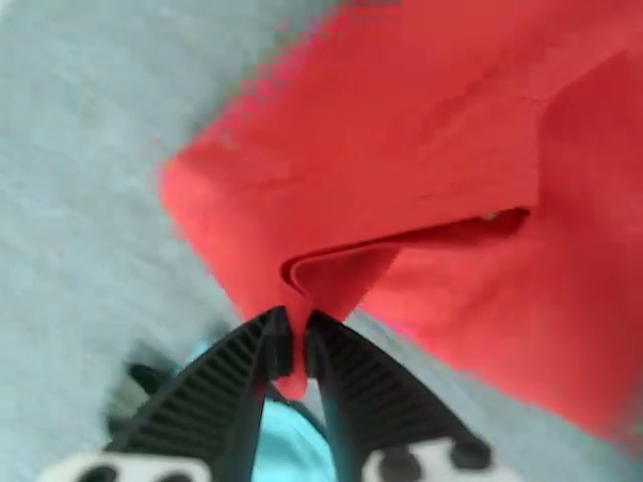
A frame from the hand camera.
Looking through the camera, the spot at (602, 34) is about 187 millimetres away.
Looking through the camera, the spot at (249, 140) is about 236 millimetres away.
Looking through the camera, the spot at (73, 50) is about 275 millimetres away.
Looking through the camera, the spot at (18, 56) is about 286 millimetres away.
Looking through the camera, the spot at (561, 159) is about 198 millimetres away.
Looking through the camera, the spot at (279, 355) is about 122 millimetres away.
